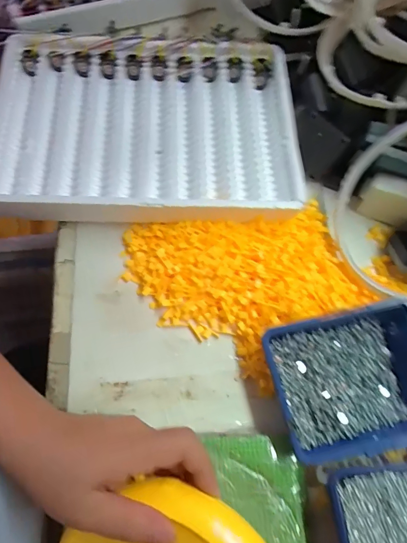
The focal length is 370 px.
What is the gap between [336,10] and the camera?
500mm

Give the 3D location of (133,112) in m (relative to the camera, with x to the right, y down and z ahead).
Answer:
(-0.089, -0.197, 0.469)

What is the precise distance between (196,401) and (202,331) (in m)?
0.071

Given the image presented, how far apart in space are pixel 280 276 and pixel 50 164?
0.292m

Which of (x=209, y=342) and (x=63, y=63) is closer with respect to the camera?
(x=209, y=342)

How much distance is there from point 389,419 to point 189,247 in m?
0.253

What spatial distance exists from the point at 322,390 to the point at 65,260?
0.969 ft

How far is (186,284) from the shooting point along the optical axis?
39.2 cm

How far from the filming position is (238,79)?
502mm

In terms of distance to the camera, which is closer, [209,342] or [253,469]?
[253,469]

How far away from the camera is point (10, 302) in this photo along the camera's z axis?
77.7cm

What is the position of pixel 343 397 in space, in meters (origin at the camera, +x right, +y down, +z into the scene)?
(0.131, 0.120, 0.356)

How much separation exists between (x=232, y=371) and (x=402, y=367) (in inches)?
6.43

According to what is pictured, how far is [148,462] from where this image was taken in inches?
9.06

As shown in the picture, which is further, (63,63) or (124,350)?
(63,63)

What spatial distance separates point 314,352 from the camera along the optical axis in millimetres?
362

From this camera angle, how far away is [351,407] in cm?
35.2

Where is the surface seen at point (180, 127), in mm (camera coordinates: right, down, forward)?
(-30, -174, 463)

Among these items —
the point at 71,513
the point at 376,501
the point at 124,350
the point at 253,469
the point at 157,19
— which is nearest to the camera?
the point at 71,513

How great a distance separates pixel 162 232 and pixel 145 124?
0.154m

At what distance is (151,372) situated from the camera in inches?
14.50

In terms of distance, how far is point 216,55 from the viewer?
48.9 cm

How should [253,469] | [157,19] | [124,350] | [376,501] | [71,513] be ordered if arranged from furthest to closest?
[157,19], [124,350], [253,469], [376,501], [71,513]
